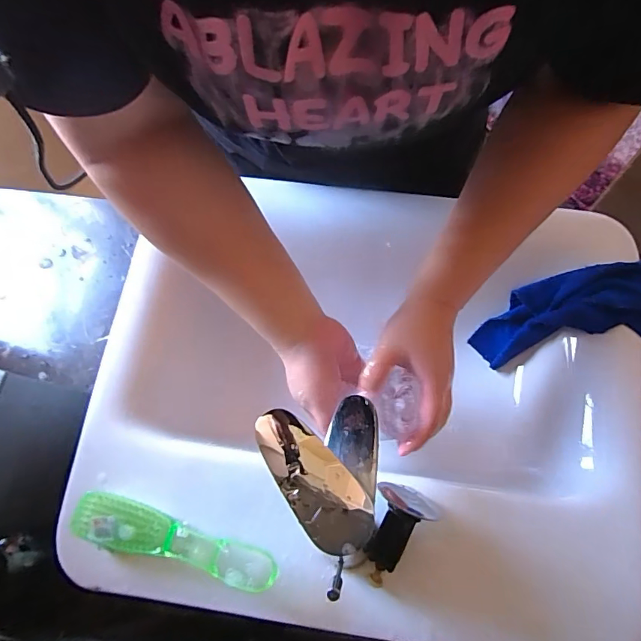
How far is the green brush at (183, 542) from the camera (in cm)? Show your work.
Opposite edges: (73, 511), (276, 578)
Actual size across the view ≈ 18.3 cm
Size in the image = √((276 - 73)² + (578 - 511)²) = 214 px
Focal length ≈ 440 px
Distance = focal length × actual size / size in the image = 440 × 18.3 / 214 = 37.6 cm
